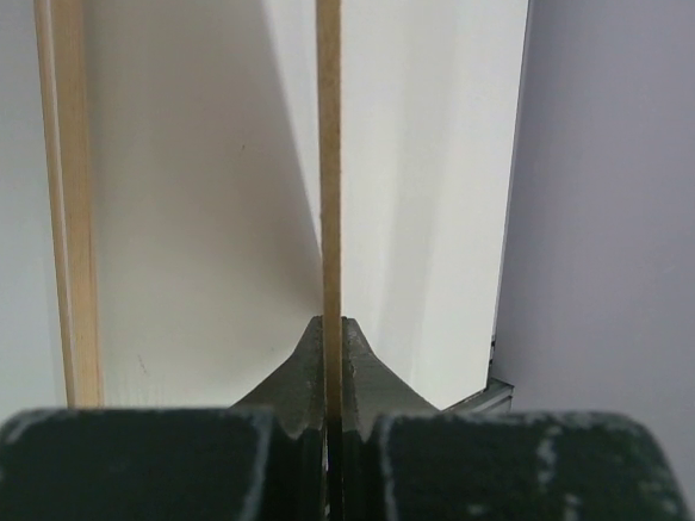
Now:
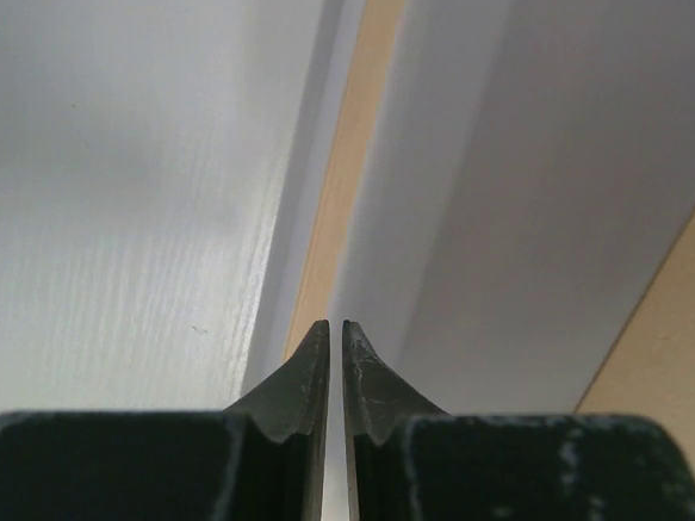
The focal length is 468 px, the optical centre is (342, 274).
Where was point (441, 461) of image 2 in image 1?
on the gripper
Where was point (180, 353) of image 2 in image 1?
out of view
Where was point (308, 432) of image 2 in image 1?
on the gripper
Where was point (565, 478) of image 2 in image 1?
on the gripper
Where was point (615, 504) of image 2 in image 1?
on the gripper
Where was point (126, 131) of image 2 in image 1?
out of view
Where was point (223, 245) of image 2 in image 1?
out of view
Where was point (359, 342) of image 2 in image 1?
on the gripper
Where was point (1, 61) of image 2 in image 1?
out of view
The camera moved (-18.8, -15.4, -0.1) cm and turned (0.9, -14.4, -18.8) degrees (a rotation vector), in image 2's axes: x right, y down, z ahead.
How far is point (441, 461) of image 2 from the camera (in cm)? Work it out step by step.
Match in image 1: it moves with the camera, so can't triangulate
Depth ≈ 3.2 cm
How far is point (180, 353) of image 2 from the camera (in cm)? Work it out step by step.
Match in image 1: out of view, so can't triangulate
Depth ≈ 19.4 cm
